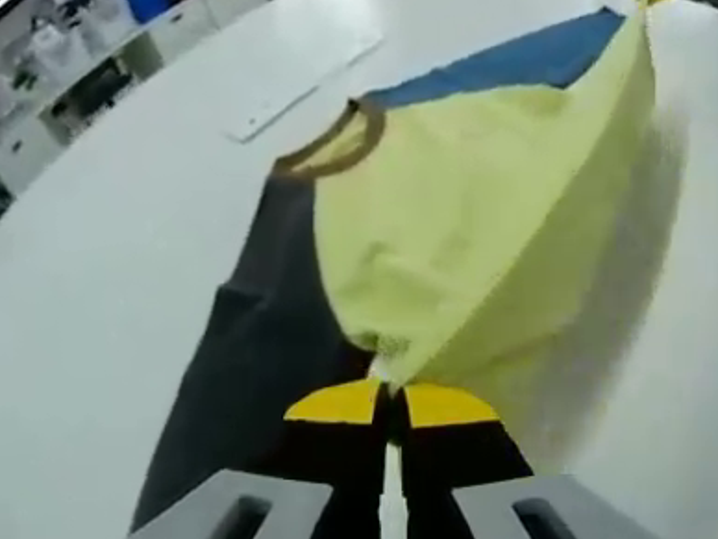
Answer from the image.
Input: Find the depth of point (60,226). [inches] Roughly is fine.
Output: ~20 inches
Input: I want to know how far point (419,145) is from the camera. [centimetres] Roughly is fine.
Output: ~35 centimetres
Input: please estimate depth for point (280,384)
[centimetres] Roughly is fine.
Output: ~25 centimetres
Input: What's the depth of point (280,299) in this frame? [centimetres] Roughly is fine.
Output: ~29 centimetres
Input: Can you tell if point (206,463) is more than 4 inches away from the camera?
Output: yep
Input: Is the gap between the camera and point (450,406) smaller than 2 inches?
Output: nope
